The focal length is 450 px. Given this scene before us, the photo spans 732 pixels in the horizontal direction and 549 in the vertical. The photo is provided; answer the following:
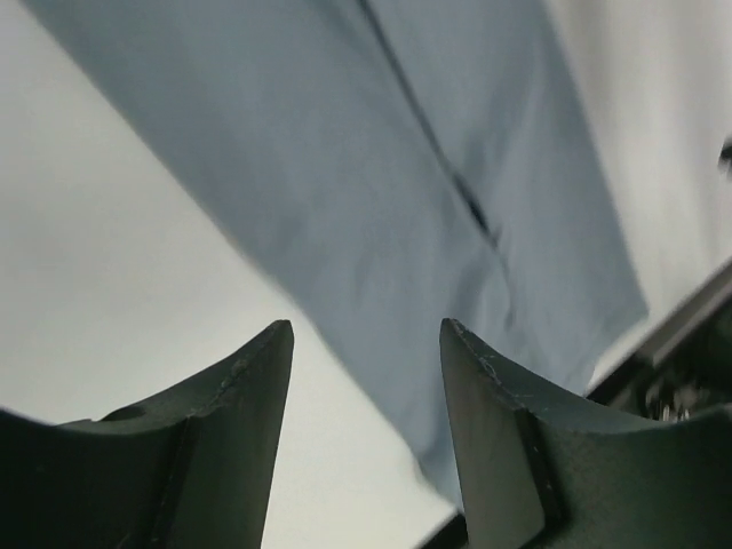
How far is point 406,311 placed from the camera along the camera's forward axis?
28.1cm

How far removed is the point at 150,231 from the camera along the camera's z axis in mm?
206

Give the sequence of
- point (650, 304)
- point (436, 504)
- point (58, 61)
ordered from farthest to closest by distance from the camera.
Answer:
point (650, 304) → point (436, 504) → point (58, 61)

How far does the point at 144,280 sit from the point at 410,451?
0.668 feet

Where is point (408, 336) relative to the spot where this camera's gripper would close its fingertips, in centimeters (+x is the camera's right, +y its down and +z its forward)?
(2.7, 2.0, 13.6)

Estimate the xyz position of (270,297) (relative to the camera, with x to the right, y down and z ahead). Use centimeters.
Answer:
(-5.3, 1.1, 23.9)

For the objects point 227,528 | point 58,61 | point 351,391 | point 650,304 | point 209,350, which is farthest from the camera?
point 650,304

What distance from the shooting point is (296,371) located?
0.255m

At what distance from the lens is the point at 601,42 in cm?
32.1

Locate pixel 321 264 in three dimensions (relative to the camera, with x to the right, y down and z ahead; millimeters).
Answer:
(-27, -7, 249)

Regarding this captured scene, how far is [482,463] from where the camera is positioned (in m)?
0.097

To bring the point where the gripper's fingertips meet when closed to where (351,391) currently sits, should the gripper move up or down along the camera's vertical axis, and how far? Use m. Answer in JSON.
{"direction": "down", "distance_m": 0.052}

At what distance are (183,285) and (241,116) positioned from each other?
3.38 inches

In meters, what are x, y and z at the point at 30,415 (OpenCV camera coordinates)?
(-0.151, 0.061, 0.197)

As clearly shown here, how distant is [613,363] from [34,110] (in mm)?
450

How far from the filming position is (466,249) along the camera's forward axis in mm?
294

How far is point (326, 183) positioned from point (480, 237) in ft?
0.377

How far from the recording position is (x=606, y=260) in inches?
14.31

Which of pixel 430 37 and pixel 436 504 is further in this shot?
pixel 436 504

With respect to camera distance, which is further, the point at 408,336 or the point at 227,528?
the point at 408,336

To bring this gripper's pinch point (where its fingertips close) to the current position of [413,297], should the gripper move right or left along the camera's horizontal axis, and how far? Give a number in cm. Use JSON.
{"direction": "right", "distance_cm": 2.9}

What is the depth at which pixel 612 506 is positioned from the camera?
0.169 feet

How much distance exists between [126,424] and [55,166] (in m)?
0.169

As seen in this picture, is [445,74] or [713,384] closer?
[445,74]

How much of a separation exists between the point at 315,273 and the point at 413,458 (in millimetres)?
154

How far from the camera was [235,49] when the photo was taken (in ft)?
0.659

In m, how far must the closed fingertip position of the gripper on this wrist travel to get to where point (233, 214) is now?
0.110
